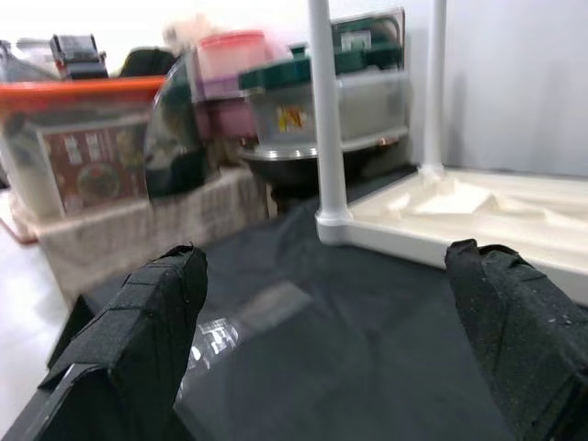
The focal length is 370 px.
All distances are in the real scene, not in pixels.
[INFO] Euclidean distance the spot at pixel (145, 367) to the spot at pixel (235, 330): 32.0 cm.
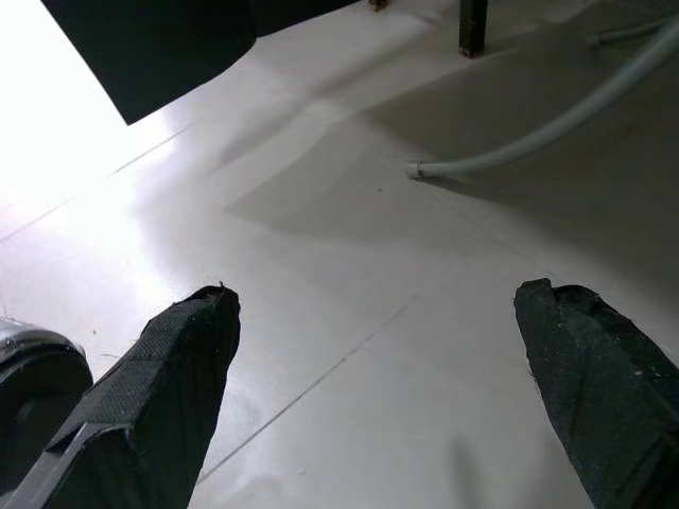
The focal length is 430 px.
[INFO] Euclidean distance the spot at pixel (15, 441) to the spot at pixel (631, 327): 26.9 cm.
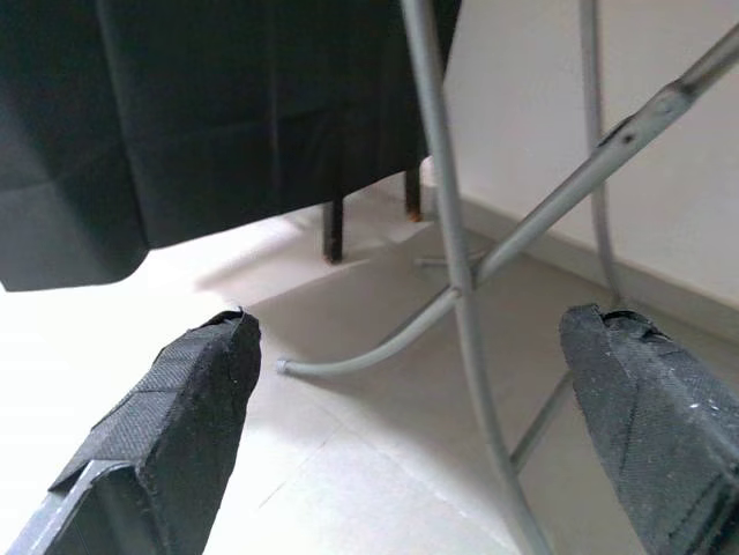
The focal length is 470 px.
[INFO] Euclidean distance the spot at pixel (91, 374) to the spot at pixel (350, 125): 57.4 cm.
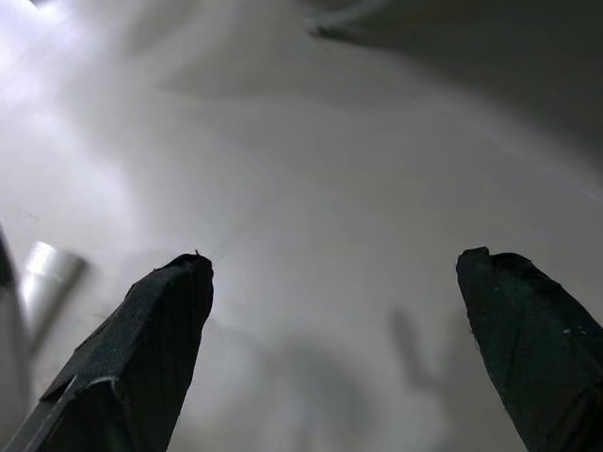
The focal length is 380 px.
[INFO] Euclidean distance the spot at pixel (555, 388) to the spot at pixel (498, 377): 1.9 cm.
